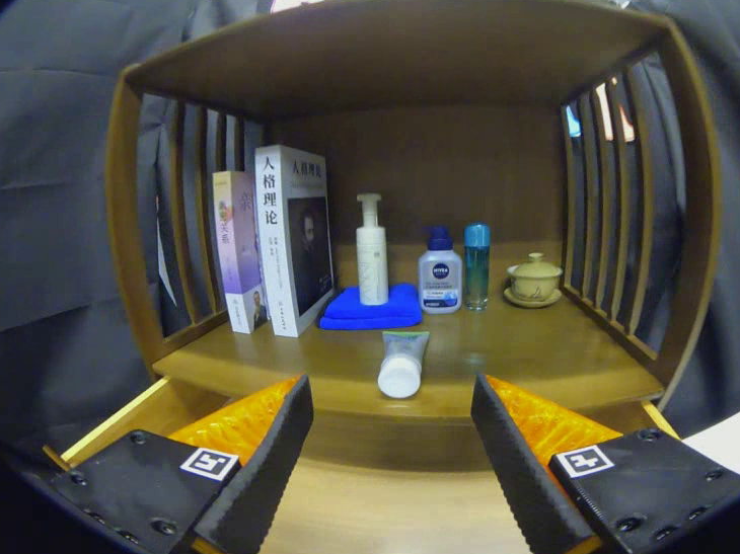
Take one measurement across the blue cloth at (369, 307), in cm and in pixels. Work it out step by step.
Real span ≈ 12.3 cm
Edge pixels: (326, 310), (419, 304)
Span in pixels = sqrt((419 - 326)^2 + (310 - 304)^2) = 93 px
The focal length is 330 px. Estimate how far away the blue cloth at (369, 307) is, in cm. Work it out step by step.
Depth = focal length * real span / span in pixels = 330 * 12.3 / 93 = 43.6 cm
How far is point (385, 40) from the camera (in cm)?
27.1
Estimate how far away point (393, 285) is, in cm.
56.1
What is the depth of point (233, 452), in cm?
7.5
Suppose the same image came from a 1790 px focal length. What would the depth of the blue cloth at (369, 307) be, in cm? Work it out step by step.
Depth = focal length * real span / span in pixels = 1790 * 12.3 / 93 = 236.7 cm
